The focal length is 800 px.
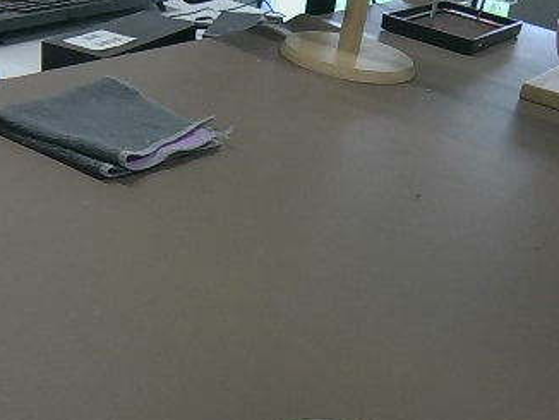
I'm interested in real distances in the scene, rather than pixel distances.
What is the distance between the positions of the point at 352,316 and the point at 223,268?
79 millimetres

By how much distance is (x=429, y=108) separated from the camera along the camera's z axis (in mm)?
779

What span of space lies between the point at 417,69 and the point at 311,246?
47.7cm

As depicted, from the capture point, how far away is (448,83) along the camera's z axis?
87.3 centimetres

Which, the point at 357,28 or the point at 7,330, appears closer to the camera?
the point at 7,330

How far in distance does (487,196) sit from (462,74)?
34.9 cm

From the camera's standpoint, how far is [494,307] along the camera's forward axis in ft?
1.474

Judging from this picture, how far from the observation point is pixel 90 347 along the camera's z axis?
365mm

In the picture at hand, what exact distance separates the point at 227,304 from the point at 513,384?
150 mm

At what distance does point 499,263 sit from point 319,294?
0.135 meters

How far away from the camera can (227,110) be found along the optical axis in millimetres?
686

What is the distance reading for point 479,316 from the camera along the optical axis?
43.9 cm

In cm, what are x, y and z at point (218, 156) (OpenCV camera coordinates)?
(-4.4, -3.9, 59.1)

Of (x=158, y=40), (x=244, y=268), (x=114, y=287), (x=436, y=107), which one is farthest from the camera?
(x=158, y=40)

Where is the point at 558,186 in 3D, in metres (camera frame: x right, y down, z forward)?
(0.225, -0.019, 0.638)

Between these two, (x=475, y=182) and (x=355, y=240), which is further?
(x=475, y=182)

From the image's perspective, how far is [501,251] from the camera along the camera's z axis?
0.516m

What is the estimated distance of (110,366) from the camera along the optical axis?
356 millimetres

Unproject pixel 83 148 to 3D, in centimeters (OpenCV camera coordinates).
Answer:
(-13.1, -4.1, 54.1)

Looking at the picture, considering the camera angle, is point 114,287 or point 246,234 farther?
point 246,234

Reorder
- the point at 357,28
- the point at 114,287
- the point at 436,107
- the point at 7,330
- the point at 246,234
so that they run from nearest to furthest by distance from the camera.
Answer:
the point at 7,330 → the point at 114,287 → the point at 246,234 → the point at 436,107 → the point at 357,28

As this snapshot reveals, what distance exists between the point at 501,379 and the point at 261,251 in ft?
0.519

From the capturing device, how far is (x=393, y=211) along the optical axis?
547 mm
